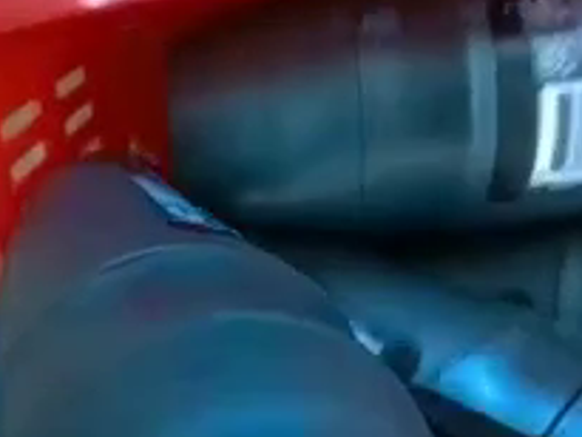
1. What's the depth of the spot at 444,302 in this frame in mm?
about 148 millimeters
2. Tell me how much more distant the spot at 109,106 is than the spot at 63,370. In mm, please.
about 100 millimeters
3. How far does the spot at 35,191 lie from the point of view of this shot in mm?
about 142 millimeters
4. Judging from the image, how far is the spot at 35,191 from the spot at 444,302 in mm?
about 66 millimeters
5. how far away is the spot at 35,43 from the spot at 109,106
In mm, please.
about 29 millimeters
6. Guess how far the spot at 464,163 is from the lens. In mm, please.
about 148 millimeters
